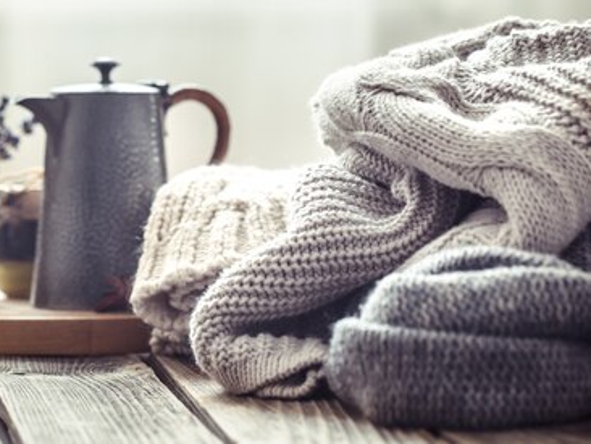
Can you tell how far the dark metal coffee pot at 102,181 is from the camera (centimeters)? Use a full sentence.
The dark metal coffee pot at 102,181 appears at a camera distance of 196.6 cm.
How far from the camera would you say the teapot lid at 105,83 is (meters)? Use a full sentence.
The estimated depth of the teapot lid at 105,83 from the camera is 1.999 m.
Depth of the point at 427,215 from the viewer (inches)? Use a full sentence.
Measured from the camera, the point at 427,215 is 65.2 in away.
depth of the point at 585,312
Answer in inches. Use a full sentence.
The camera is separated from the point at 585,312 by 59.3 in.
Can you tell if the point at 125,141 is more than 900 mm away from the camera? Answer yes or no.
yes
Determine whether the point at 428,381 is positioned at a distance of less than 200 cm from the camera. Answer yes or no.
yes
